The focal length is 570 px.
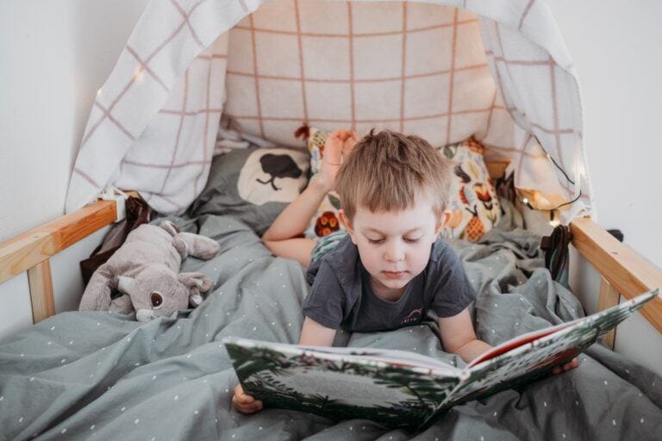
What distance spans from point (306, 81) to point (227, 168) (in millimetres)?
338

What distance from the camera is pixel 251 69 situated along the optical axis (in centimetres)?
167

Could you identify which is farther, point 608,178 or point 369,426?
point 608,178

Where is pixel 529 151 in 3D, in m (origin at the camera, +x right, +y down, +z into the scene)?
(0.49, -0.17, 1.42)

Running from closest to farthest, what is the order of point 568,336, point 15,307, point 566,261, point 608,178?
point 568,336, point 15,307, point 566,261, point 608,178

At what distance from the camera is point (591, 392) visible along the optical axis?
2.66 ft

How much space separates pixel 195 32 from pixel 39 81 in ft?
1.05

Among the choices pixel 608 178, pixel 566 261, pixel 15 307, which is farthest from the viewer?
pixel 608 178

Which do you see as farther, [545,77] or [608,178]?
[608,178]

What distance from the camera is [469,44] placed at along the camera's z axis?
5.17 ft

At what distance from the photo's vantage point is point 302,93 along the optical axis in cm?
166

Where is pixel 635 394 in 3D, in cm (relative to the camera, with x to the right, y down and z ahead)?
(42, 24, 79)

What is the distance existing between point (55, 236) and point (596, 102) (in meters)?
1.26

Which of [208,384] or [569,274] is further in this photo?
[569,274]

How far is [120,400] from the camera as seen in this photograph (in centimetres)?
81

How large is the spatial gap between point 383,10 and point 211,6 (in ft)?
1.85

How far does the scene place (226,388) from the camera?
2.75 ft

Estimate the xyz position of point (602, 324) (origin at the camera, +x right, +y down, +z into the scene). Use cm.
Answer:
(34, 13, 71)

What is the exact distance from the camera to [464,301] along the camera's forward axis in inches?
39.2

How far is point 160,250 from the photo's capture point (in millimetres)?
1239

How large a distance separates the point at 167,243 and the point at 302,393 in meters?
0.67

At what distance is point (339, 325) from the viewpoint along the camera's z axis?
960 mm

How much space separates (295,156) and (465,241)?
559mm
